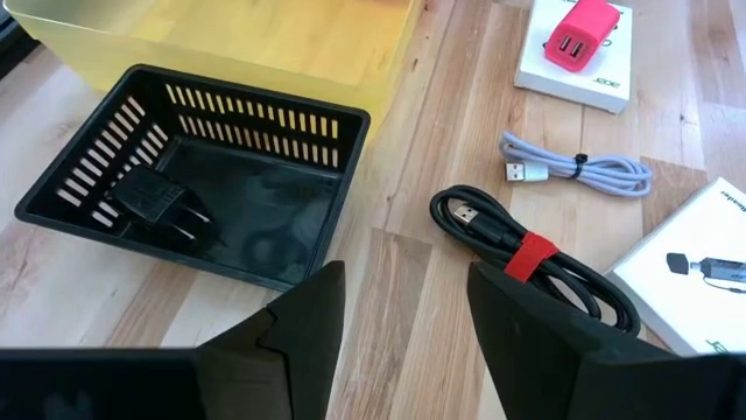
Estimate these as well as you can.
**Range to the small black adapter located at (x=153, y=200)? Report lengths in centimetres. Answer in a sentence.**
The estimated depth of the small black adapter located at (x=153, y=200) from the camera is 21.2 cm.

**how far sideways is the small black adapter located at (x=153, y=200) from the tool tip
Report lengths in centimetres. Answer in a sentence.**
Centering the tool tip on the small black adapter located at (x=153, y=200) calls for a sideways translation of 13.6 cm to the left.

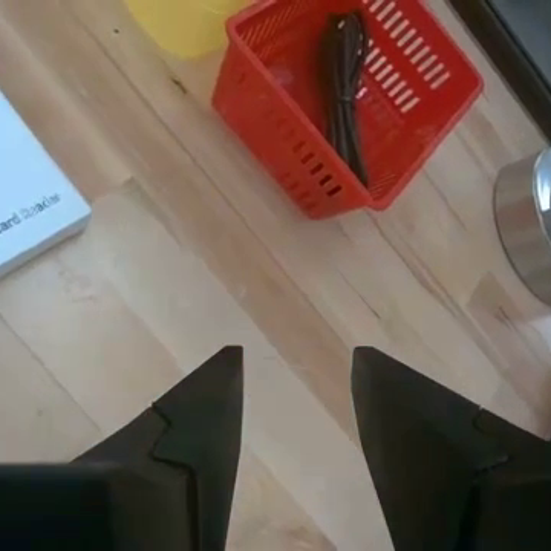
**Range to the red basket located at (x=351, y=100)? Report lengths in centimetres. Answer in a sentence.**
The estimated depth of the red basket located at (x=351, y=100) from the camera is 29.1 cm.

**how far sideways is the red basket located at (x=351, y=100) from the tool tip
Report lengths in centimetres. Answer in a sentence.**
Centering the tool tip on the red basket located at (x=351, y=100) calls for a sideways translation of 4.7 cm to the right.

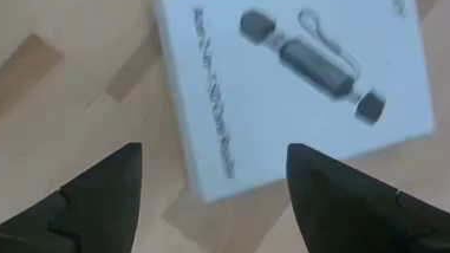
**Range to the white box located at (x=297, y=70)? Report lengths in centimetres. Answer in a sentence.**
The estimated depth of the white box located at (x=297, y=70) from the camera is 15.7 cm.

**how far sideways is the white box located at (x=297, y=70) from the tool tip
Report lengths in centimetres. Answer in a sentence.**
Centering the tool tip on the white box located at (x=297, y=70) calls for a sideways translation of 3.7 cm to the right.

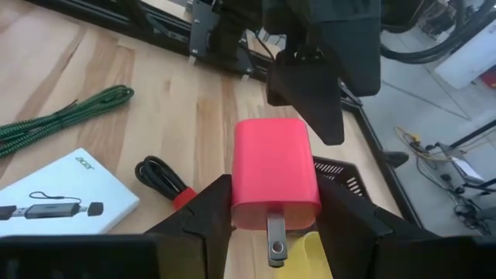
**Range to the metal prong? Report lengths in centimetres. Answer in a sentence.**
The estimated depth of the metal prong from the camera is 8.6 cm.

